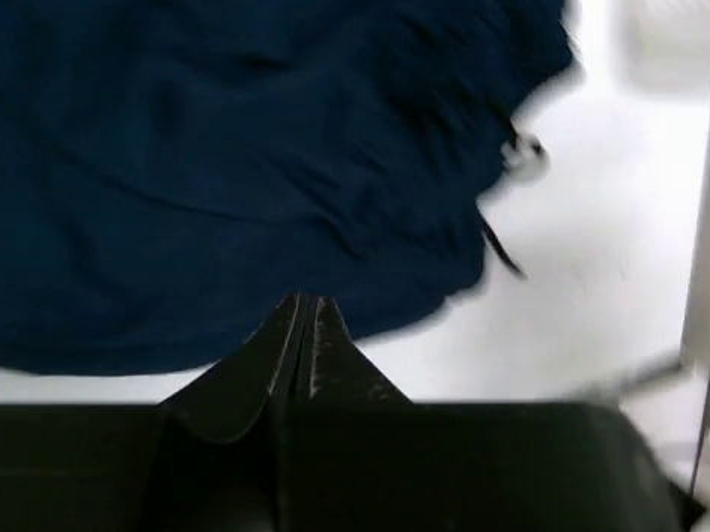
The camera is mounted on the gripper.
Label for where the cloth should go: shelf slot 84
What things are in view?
A piece of dark cloth with a cord-like bit at its edge, a pale surface, and the dark gripper at the bottom.

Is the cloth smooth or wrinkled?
It is spread out but wrinkled.

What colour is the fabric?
Dark navy blue

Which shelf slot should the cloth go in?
The cloth should go in shelf slot 84.

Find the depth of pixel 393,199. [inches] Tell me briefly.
I'd say 17.9 inches.

